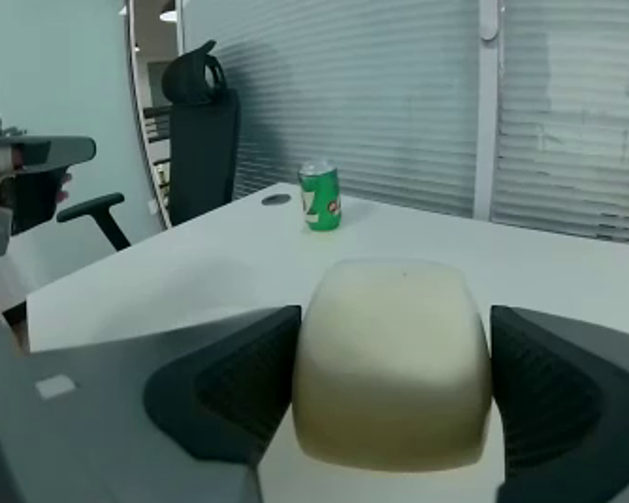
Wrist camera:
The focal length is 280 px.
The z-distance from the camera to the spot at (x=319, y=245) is 47.1cm.
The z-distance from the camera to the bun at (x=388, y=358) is 7.4cm.
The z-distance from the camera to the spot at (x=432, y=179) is 52.9cm.
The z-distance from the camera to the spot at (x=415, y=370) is 7.2cm.
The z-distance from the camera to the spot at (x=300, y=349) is 8.7cm.
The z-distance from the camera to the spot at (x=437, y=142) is 47.9cm.
